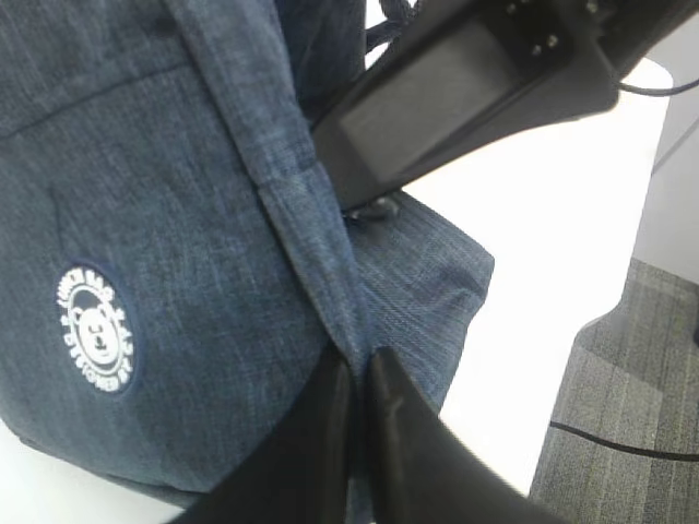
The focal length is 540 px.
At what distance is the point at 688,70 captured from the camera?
3.014 ft

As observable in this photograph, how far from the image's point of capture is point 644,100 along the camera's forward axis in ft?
1.903

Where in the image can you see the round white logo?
(94, 329)

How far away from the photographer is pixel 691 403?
1.237m

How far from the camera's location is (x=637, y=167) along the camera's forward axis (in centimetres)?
50.7

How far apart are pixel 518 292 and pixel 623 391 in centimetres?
100.4

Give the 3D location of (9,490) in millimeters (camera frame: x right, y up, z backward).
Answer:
(-158, -114, -249)

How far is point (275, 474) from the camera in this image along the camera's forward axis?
0.072 m

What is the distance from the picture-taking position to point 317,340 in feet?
0.362

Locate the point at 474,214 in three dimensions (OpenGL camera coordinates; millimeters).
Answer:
(97, 24, -422)

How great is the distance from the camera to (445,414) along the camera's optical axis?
1.050ft

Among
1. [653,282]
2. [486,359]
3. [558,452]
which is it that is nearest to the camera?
[486,359]

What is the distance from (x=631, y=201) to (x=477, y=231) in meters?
0.165

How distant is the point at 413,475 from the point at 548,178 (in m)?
0.438

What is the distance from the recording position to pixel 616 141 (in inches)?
20.60

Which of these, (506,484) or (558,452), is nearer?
(506,484)

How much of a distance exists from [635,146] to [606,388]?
850 millimetres

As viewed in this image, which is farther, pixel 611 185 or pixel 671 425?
pixel 671 425
